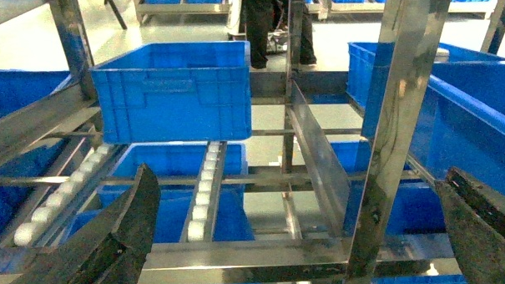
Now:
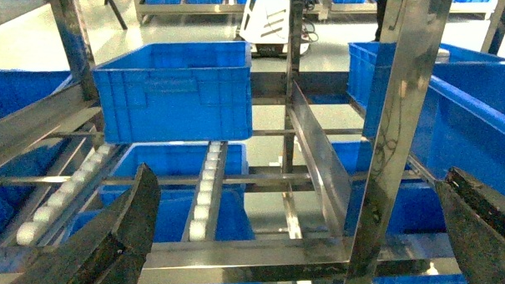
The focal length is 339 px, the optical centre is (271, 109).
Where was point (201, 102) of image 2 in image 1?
[200, 102]
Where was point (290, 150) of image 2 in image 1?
[289, 150]
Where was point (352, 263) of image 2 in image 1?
[351, 264]
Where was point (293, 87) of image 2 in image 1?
[292, 86]
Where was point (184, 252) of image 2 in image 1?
[183, 253]
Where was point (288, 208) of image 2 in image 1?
[287, 208]
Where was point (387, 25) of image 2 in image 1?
[386, 24]
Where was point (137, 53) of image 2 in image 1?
[136, 53]
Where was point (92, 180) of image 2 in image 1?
[90, 181]
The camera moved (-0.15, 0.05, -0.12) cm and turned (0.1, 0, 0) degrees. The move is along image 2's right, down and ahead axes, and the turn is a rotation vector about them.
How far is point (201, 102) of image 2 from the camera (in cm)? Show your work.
Same point in image 1: (200, 102)
Lens distortion: small
Without the rotation = (200, 102) rotated by (-0.1, 0, 0) degrees = (200, 103)
Parallax in x = 200 - 201 = -1 px, too small to triangulate
Depth ~ 69.7 cm
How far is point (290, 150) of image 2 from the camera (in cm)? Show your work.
Same point in image 1: (289, 150)
Lens distortion: small
Without the rotation = (289, 150) rotated by (-0.1, 0, 0) degrees = (289, 151)
Parallax in x = 289 - 290 = -1 px, too small to triangulate
Depth ~ 126.6 cm
